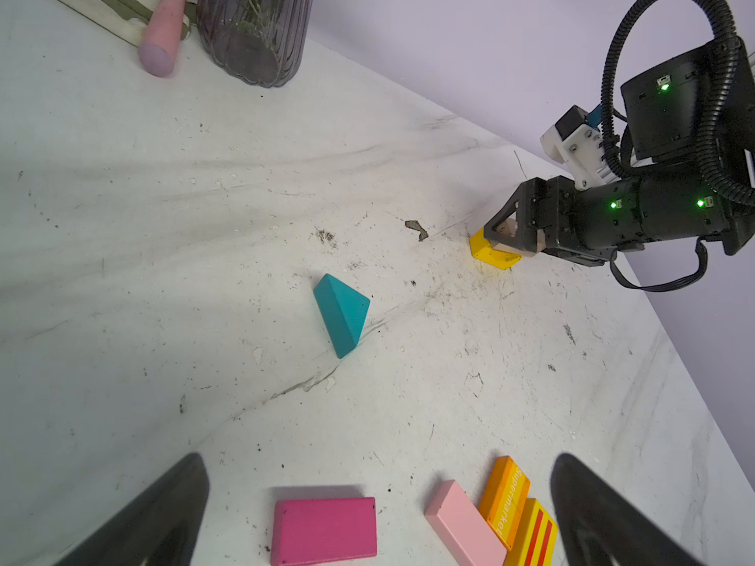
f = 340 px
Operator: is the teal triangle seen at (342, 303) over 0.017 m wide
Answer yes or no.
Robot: Yes.
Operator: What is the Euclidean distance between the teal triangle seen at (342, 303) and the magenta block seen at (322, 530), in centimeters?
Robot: 13.3 cm.
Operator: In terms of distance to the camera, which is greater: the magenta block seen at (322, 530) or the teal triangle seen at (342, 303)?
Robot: The teal triangle.
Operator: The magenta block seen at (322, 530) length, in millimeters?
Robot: 61 mm.
